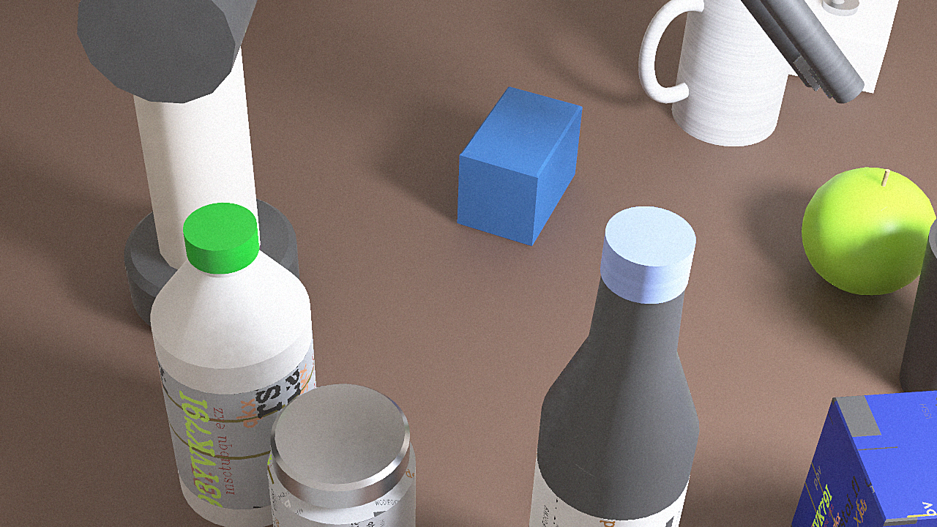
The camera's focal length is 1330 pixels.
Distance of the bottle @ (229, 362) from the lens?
21.7 inches
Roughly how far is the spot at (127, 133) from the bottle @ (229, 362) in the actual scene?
13.4 inches
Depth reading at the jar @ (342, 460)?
20.7 inches
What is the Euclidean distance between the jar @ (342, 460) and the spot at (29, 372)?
9.8 inches
